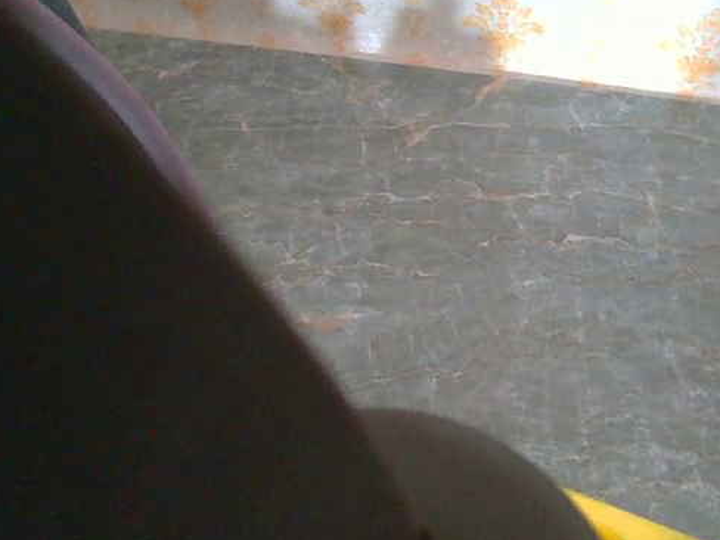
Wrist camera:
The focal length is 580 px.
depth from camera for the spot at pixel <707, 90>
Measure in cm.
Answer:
40.2
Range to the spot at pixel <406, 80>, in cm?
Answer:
46.3
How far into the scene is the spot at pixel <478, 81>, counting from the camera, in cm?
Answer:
45.1
